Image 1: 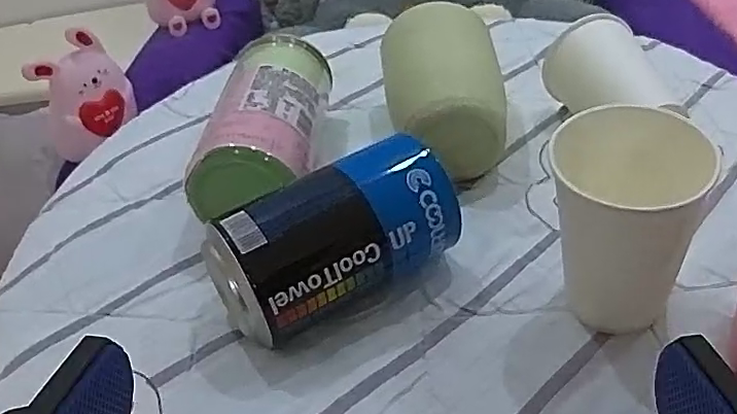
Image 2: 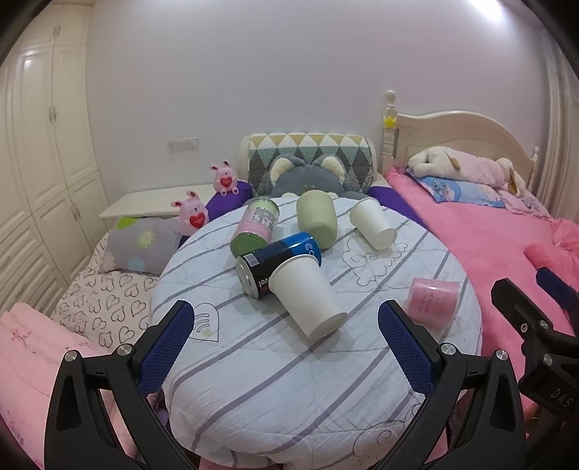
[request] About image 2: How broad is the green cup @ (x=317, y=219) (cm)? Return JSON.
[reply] {"value_cm": 7}
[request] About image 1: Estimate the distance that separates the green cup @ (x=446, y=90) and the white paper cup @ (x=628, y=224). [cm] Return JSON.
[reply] {"value_cm": 16}
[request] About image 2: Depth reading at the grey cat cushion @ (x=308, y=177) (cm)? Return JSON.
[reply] {"value_cm": 99}
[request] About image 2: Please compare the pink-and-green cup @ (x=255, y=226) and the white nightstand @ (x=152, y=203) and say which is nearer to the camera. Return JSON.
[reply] {"value": "pink-and-green cup"}
